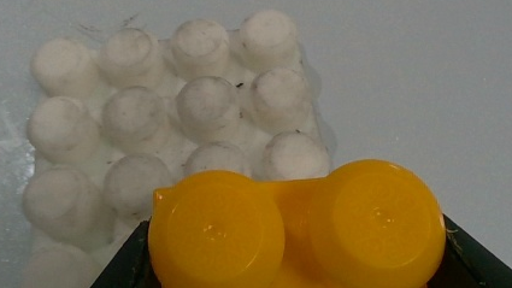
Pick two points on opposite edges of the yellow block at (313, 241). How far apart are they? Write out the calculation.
Actual size ≈ 5.2 cm
Opposite edges: (151, 254), (444, 231)
Size in the image = √((444 - 151)² + (254 - 231)²) = 294 px
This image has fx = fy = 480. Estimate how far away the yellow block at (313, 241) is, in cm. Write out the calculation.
Distance = focal length · actual size / size in the image = 480 · 5.2 / 294 = 8.5 cm
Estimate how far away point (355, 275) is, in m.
0.082
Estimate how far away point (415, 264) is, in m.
0.081
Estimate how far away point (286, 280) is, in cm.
9.2
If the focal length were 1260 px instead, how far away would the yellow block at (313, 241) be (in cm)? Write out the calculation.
Distance = focal length · actual size / size in the image = 1260 · 5.2 / 294 = 22.3 cm
